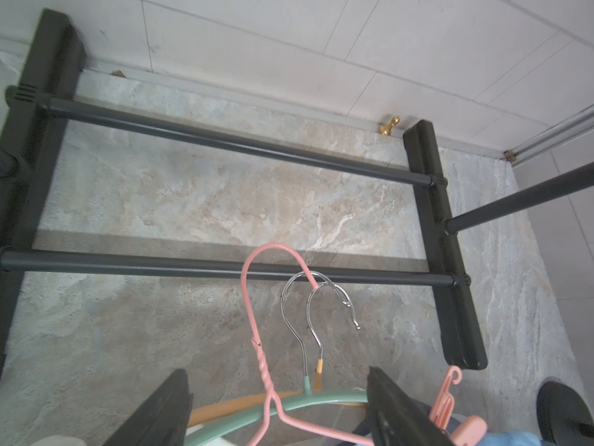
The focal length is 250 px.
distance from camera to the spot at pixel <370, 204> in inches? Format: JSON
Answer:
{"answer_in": 15.8}
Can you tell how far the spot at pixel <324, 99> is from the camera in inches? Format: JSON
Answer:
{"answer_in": 16.9}
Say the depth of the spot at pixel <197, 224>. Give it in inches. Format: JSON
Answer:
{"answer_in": 11.4}
